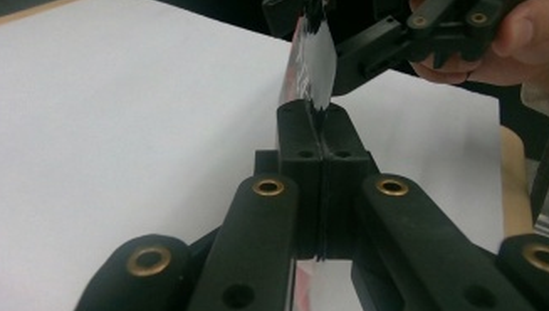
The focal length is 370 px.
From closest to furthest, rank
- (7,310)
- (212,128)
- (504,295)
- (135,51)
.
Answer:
(504,295) < (7,310) < (212,128) < (135,51)

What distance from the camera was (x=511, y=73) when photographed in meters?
0.214

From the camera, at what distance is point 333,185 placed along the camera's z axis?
0.273ft

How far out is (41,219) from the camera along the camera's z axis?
0.219 metres

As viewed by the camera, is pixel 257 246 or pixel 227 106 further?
pixel 227 106

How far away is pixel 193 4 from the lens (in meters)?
1.101

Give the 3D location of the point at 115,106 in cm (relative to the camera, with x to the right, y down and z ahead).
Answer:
(-13.4, -4.1, 30.8)

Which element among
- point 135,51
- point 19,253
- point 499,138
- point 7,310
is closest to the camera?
point 7,310

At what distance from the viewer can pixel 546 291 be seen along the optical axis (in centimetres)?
5.3

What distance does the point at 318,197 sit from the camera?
0.086 meters

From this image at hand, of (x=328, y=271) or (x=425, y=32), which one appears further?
(x=328, y=271)

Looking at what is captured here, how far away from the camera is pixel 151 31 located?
42.0 centimetres

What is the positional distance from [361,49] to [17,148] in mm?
246

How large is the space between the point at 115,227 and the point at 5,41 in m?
0.278

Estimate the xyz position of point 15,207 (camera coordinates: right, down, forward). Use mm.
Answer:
(-155, 31, 223)

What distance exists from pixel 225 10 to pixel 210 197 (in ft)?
3.028

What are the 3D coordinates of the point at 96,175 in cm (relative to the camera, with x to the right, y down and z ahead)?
(-12.0, 1.3, 24.9)

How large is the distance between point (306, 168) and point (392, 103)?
306 mm

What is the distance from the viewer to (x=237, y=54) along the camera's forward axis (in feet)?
1.316

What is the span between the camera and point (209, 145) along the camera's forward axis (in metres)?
0.285

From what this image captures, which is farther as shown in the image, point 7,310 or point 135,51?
point 135,51

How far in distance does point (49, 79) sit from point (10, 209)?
15.0cm

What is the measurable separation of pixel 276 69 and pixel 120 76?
0.508 ft
